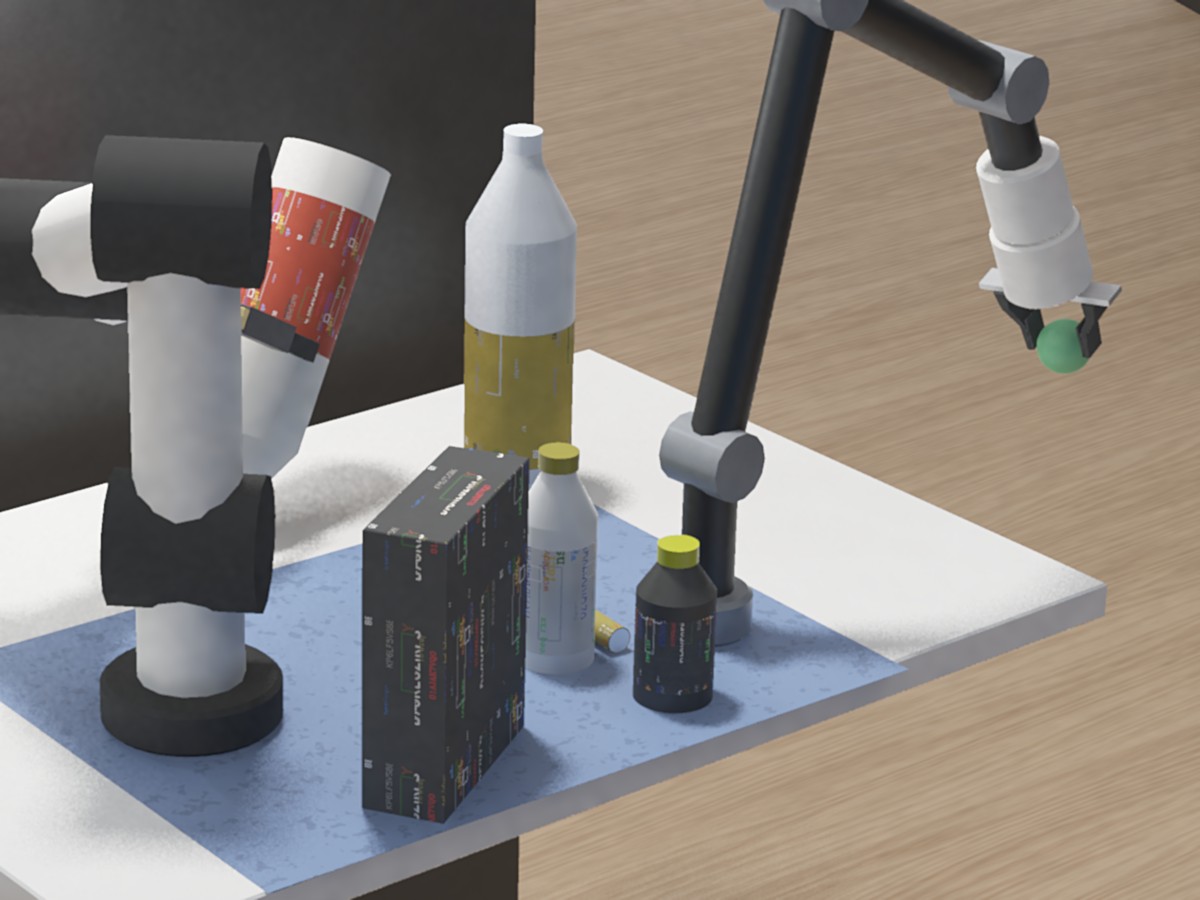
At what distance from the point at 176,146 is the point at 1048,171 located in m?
0.764

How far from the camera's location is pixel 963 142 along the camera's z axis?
6.994 metres

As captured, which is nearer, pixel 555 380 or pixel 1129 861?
pixel 555 380

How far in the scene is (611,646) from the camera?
2.745 m

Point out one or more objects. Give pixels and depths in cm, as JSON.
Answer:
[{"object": "bottle", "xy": [304, 290], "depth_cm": 287.4}, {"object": "box", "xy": [444, 632], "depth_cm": 244.4}]

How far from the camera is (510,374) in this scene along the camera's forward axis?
2.934m

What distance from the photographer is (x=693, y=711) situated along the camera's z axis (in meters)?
2.665

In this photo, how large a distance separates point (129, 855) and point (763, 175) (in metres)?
0.674

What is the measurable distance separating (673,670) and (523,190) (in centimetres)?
45.2

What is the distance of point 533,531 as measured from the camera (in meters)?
2.678

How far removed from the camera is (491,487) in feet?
8.222

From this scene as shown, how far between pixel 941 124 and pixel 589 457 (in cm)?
410.0

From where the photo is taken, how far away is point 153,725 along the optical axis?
257.0 cm

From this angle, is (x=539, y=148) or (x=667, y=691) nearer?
(x=667, y=691)

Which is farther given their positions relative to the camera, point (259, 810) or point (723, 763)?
point (723, 763)

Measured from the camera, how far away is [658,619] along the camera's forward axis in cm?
263.6

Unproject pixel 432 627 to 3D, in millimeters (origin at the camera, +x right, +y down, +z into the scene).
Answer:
(-111, 117, 2446)

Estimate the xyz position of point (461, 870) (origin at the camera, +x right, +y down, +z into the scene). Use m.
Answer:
(-0.134, 0.407, 3.577)
